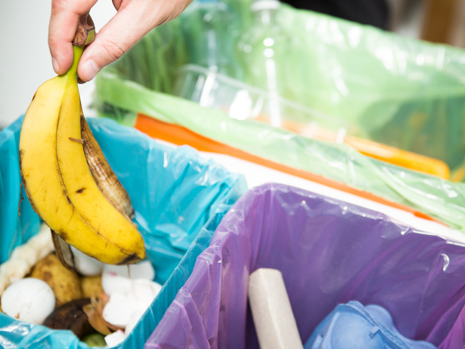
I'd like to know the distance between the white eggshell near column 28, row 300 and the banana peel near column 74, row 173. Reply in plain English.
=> A straight line from the white eggshell near column 28, row 300 to the banana peel near column 74, row 173 would be 12.9 cm long.
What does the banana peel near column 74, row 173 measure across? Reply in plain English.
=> The width of the banana peel near column 74, row 173 is 7.4 cm.
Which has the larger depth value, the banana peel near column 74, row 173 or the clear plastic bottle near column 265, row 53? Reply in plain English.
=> Of the banana peel near column 74, row 173 and the clear plastic bottle near column 265, row 53, the one sitting further away is the clear plastic bottle.
